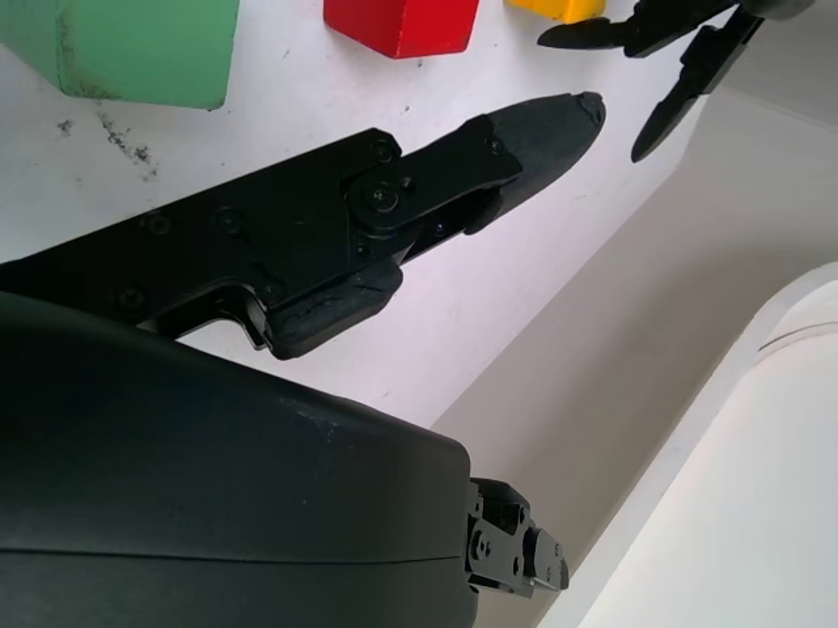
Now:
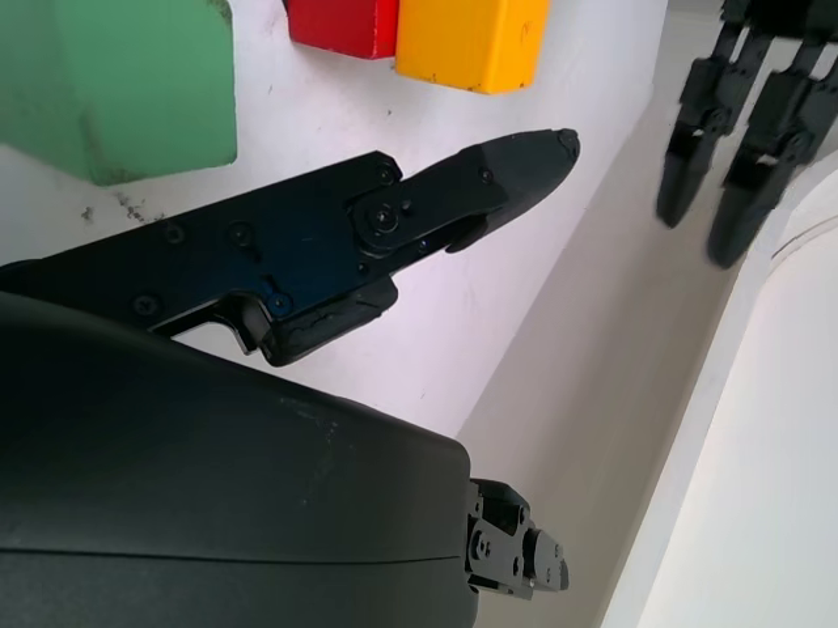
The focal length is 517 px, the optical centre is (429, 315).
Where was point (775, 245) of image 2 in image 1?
[765, 338]
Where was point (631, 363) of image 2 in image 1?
[600, 417]
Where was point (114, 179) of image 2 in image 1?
[84, 93]
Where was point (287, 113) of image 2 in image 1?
[299, 81]
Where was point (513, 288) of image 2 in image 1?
[500, 315]
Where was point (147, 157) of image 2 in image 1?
[124, 78]
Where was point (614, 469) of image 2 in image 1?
[558, 517]
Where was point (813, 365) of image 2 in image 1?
[775, 461]
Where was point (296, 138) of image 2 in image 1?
[304, 108]
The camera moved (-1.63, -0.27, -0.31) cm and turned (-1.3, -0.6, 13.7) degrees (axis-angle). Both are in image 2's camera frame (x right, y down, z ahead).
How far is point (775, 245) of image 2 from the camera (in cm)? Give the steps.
In image 1: (765, 338)
Lens distortion: small
With the camera's turn undone = (765, 338) rotated by (1.3, 0.6, -13.7) degrees = (767, 245)
Shift in x = 767 - 775 = -8 px, too small to triangulate
Depth: about 87.3 cm
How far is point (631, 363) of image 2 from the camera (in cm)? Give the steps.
In image 1: (600, 417)
Lens distortion: small
With the camera's turn undone = (600, 417) rotated by (1.3, 0.6, -13.7) degrees = (623, 361)
Shift in x = 623 - 631 = -8 px, too small to triangulate
Depth: about 95.5 cm
